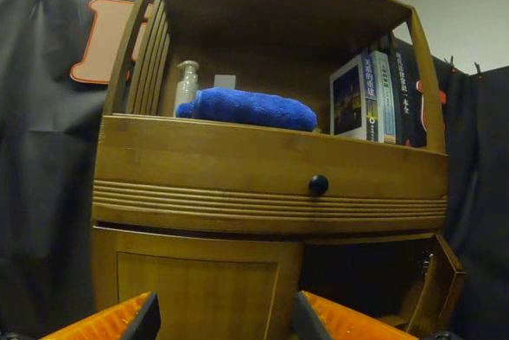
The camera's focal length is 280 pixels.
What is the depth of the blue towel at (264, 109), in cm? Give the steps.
Actual size ~ 17.4 cm
Edge pixels: (191, 101), (316, 115)
Size in the image = sqrt((316 - 191)**2 + (115 - 101)**2) = 126 px
Distance = focal length * actual size / size in the image = 280 * 17.4 / 126 = 38.7 cm
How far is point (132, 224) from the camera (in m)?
0.305
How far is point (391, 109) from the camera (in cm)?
47.0
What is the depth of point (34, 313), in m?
0.499
